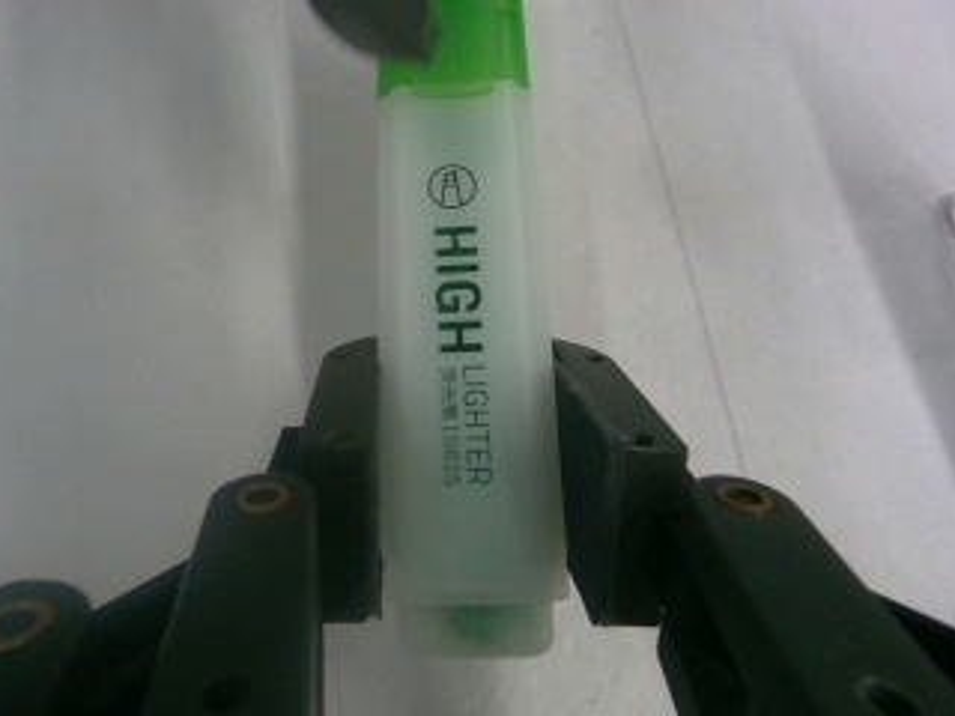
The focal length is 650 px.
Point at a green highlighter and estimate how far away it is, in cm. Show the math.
Pixel: (464, 389)
Edges: (379, 334), (546, 325)
Size in the image = sqrt((546 - 379)**2 + (334 - 325)**2) = 167 px
True size ~ 2.0 cm
Distance = focal length * true size / size in the image = 650 * 2.0 / 167 = 7.8 cm
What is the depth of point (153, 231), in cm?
14.1
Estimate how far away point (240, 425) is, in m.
0.132
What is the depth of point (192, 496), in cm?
12.7
